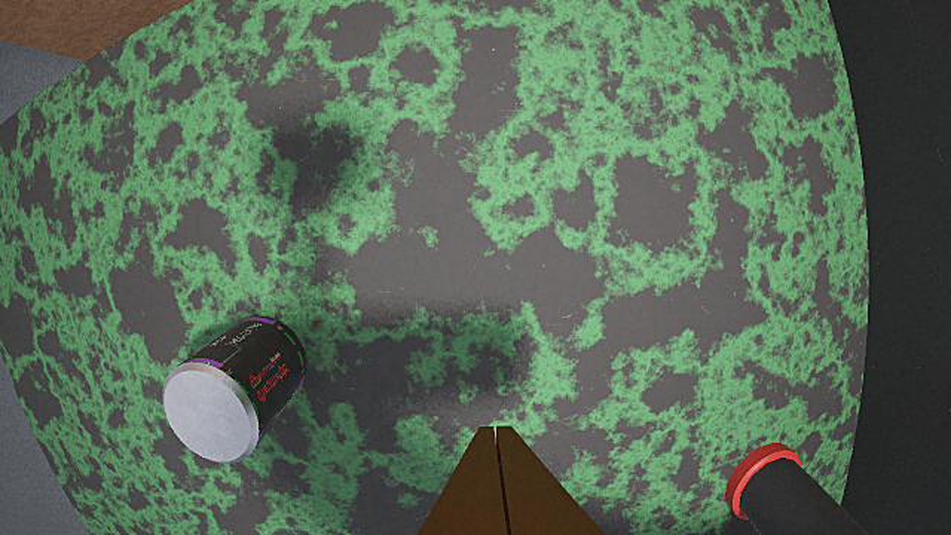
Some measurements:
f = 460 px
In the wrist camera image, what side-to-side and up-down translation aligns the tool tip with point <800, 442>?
13.7 inches right / 6.6 inches down.
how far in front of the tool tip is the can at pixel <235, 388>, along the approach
3.2 inches.
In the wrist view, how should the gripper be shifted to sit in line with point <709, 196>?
7.3 inches right / 3.2 inches up.
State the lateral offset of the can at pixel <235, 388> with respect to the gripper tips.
5.9 inches left.
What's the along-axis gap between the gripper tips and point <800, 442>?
7.4 inches.
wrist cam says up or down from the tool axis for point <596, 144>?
Up.
